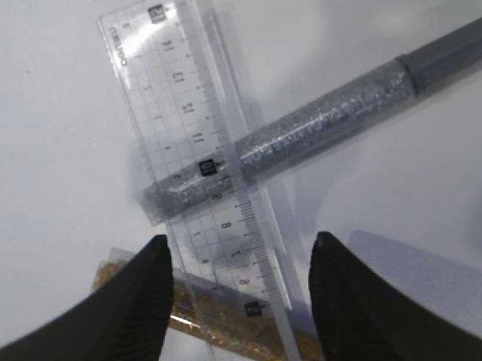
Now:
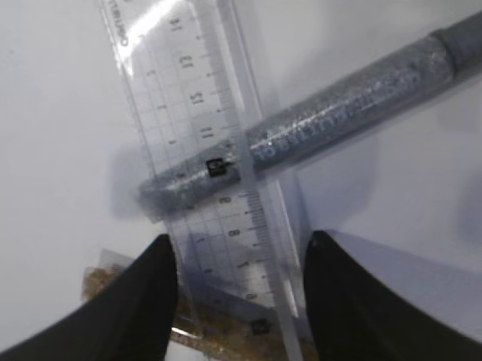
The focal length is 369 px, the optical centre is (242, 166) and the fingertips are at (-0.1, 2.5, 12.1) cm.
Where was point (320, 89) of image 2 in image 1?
[301, 104]
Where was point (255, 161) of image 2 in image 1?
[243, 164]
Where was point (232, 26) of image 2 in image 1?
[217, 47]
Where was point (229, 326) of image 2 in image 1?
[225, 309]
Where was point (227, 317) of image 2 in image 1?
[223, 301]
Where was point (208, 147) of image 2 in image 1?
[200, 151]
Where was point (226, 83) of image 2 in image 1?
[213, 94]
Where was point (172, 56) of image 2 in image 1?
[165, 72]
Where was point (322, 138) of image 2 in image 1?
[304, 145]
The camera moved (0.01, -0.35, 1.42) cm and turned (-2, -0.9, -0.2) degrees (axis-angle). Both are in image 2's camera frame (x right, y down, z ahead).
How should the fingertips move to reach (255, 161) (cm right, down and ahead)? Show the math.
Same point in image 1: (243, 164)
Lens distortion: small, but the parallax is too slight for a reliable depth
Estimated depth ≈ 10.6 cm
Right of the camera = (x − centre x) × depth / focal length = (255 − 242) × 10.6 / 369 = 0.4 cm
Down from the camera = (y − centre y) × depth / focal length = (161 − 166) × 10.6 / 369 = -0.1 cm
Offset = (right, down, depth) − fingertips = (0.4, -0.1, 10.6) − (-0.1, 2.5, 12.1) = (0.5, -2.6, -1.5) cm
Between the fingers? no
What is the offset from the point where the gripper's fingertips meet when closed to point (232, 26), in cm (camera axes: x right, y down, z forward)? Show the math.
Same point in image 1: (217, 47)
Lens distortion: small
With the camera's turn undone = (217, 47) rotated by (2, 0.9, 0.2) degrees = (223, 33)
Parallax in x = 223 − 232 = -9 px, too small to triangulate
Estimated depth ≈ 11.0 cm
Right of the camera = (x − centre x) × depth / focal length = (232 − 242) × 11.0 / 369 = -0.3 cm
Down from the camera = (y − centre y) × depth / focal length = (26 − 166) × 11.0 / 369 = -4.2 cm
Offset = (right, down, depth) − fingertips = (-0.3, -4.2, 11.0) − (-0.1, 2.5, 12.1) = (-0.2, -6.7, -1.1) cm
Between the fingers? no
